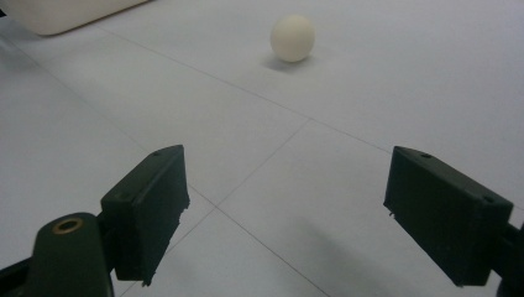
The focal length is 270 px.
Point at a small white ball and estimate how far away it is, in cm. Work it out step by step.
Position in the image: (293, 30)
Opposite edges: (271, 38), (314, 38)
Apparent span = 314 − 271 = 43 px
Actual span ≈ 3.7 cm
Distance from the camera = focal length × actual span ÷ apparent span = 270 × 3.7 ÷ 43 = 23.2 cm
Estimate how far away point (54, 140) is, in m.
0.202
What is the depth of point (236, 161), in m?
0.171
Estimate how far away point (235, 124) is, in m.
0.197
